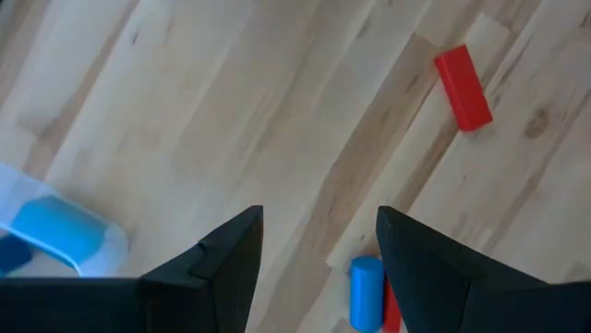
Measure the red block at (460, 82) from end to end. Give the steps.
Actual size ≈ 7.4 cm
Endpoints: (449, 51), (478, 128)
Apparent size = √((478 − 449)² + (128 − 51)²) = 82 px
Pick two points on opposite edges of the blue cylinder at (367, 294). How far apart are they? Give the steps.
Actual size ≈ 3.0 cm
Endpoints: (350, 294), (382, 294)
Apparent size = 382 − 350 = 32 px
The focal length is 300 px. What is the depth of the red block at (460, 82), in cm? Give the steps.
Distance from the camera = focal length × actual size / apparent size = 300 × 7.4 / 82 = 27.1 cm
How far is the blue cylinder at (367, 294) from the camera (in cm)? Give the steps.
Distance from the camera = focal length × actual size / apparent size = 300 × 3.0 / 32 = 28.1 cm
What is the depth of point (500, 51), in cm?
27.8
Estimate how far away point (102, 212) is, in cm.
27.7
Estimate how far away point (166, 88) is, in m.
0.267
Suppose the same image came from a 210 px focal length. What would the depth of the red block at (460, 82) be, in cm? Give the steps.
Distance from the camera = focal length × actual size / apparent size = 210 × 7.4 / 82 = 19.0 cm
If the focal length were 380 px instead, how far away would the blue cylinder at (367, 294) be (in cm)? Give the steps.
Distance from the camera = focal length × actual size / apparent size = 380 × 3.0 / 32 = 35.6 cm
